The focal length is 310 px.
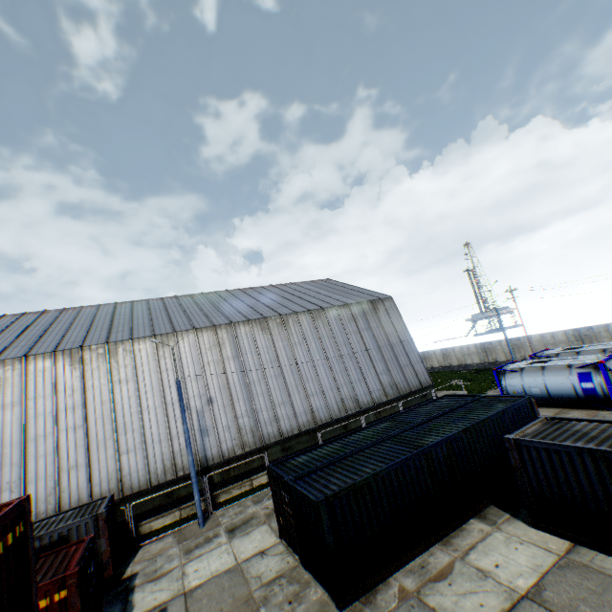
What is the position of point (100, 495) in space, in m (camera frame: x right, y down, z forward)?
(-11.64, 10.77, 17.36)

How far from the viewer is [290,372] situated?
81.5ft

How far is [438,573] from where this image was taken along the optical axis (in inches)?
372

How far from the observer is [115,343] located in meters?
21.2

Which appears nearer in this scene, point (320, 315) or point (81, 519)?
point (81, 519)

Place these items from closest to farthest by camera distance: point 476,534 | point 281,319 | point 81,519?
point 476,534 < point 81,519 < point 281,319

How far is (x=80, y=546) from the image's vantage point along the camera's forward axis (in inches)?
414

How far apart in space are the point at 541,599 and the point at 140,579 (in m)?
14.4

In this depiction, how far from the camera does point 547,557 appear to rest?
9.09m

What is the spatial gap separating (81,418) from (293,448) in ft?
45.1

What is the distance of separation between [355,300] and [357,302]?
69cm

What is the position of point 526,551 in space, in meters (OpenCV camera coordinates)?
(6.83, 7.60, 9.48)

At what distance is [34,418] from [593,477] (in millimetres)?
25798

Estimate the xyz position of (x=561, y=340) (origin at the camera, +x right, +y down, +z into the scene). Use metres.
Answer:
(28.68, 3.91, 34.31)

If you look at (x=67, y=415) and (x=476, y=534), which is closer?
(x=476, y=534)

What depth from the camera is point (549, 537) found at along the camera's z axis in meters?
9.80

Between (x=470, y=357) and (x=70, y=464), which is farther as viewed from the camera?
(x=470, y=357)

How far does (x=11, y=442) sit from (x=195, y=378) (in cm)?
1009

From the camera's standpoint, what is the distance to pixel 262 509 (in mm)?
16516

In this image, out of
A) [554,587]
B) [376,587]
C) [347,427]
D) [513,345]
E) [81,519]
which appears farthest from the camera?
[513,345]

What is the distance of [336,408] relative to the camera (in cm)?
2481

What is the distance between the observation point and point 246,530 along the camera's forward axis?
1474 cm

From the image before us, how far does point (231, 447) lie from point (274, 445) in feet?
9.96
